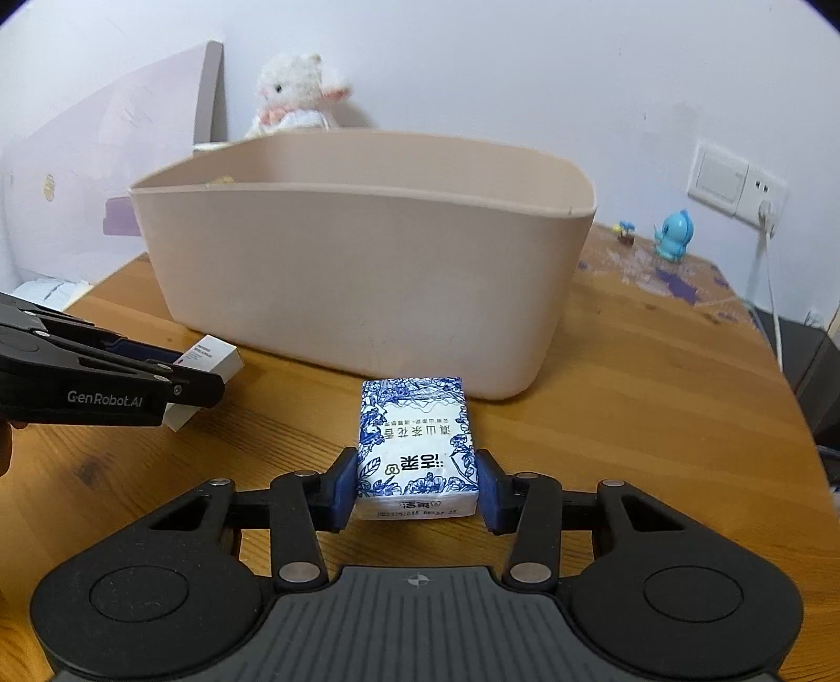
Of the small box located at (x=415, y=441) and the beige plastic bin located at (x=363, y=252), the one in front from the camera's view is the small box.
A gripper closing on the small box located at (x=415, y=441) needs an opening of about 4.2 centimeters.
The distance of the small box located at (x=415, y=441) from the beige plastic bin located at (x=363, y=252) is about 8.4 centimeters.
